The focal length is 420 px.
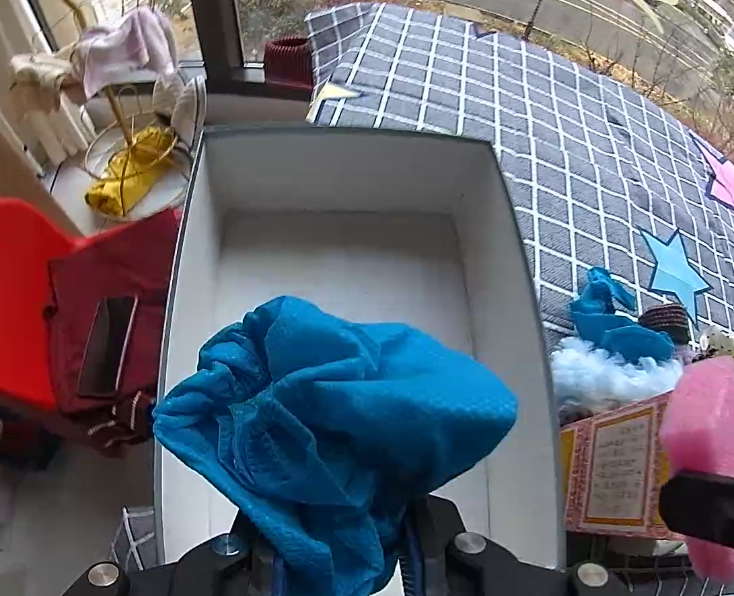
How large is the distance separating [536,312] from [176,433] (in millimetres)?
197

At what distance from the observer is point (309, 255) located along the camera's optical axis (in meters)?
0.32

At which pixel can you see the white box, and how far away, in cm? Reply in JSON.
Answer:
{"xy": [518, 280], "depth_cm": 23.7}

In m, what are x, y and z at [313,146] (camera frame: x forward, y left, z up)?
(0.261, 0.034, 0.101)

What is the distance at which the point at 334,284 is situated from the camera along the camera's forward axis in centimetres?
30.9

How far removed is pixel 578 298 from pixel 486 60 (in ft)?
1.18

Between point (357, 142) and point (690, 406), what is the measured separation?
236 millimetres

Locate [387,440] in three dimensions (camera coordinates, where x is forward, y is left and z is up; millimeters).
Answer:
(70, -4, -25)

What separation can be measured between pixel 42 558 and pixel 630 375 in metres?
1.12

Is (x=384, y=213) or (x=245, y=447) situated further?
(x=384, y=213)

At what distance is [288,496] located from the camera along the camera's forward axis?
0.07 m

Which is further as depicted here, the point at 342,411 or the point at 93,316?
the point at 93,316

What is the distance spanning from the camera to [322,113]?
39.5cm

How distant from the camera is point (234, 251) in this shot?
0.31 meters

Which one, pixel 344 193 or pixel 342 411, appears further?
pixel 344 193

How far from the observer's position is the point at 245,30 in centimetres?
90.8

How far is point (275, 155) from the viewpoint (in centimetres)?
26.5

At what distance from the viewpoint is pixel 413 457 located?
0.235ft

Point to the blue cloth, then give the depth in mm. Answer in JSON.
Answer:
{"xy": [329, 442], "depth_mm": 71}
